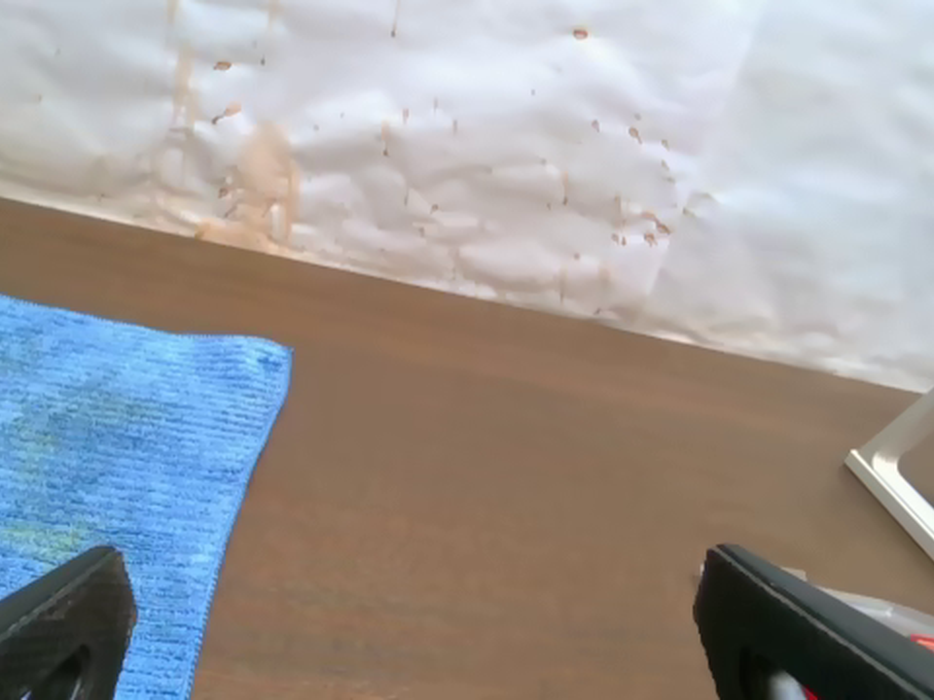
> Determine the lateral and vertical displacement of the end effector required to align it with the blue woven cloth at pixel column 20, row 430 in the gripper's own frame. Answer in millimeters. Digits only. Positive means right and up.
(-215, -112)
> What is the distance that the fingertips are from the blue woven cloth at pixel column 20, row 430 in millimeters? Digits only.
312
